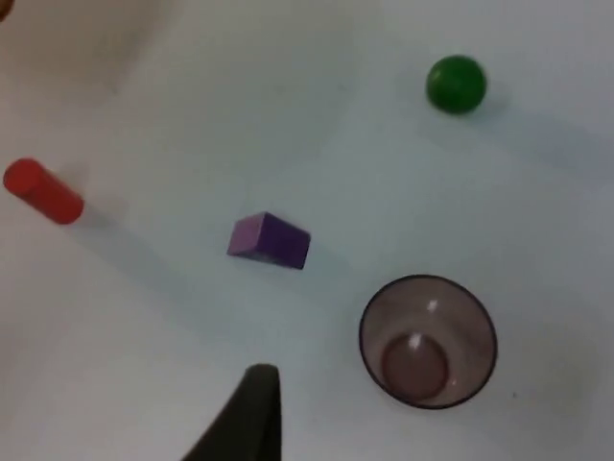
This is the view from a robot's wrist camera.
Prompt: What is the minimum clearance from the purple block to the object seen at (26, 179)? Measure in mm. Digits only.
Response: 121

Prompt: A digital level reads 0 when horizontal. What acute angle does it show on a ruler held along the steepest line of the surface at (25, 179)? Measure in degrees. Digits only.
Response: 5

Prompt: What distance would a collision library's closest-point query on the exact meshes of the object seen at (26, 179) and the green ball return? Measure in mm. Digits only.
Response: 276

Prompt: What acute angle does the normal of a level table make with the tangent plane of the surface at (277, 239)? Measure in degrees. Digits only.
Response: 43

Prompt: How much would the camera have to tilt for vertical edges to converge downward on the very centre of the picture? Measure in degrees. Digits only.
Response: 24

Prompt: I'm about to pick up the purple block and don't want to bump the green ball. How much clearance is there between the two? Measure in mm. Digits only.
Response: 138

